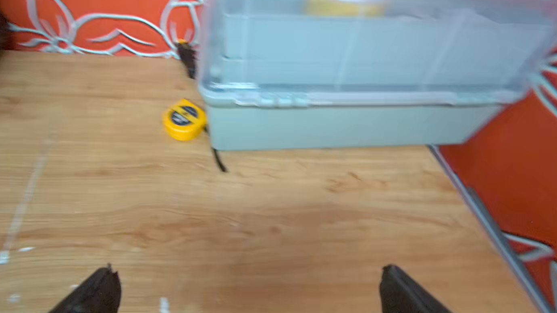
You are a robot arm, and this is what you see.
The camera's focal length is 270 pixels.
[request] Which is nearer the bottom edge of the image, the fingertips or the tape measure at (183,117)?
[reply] The fingertips
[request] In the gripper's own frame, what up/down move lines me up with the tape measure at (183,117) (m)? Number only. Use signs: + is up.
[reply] -0.082
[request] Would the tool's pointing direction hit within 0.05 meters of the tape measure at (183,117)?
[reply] No
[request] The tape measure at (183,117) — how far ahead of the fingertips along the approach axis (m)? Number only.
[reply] 0.311
